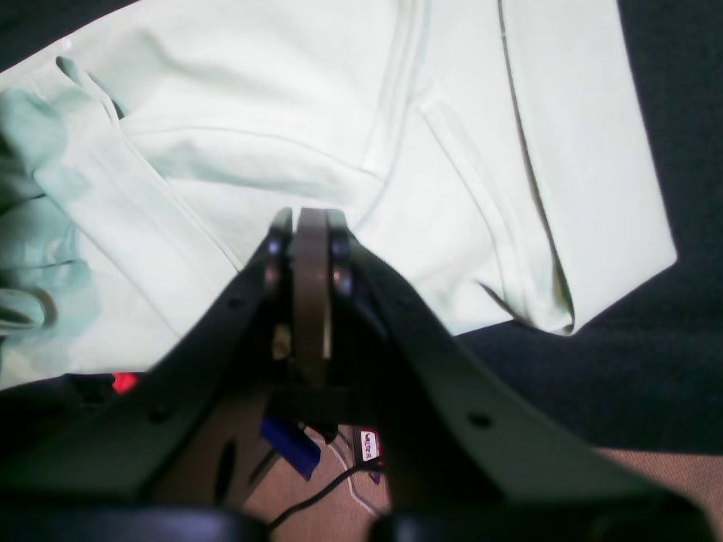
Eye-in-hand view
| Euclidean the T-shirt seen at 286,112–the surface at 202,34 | 6.3 cm |
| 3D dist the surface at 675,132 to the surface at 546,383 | 11.2 cm |
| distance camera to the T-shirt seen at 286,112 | 18.9 cm |
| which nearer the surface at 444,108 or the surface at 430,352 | The surface at 430,352 |
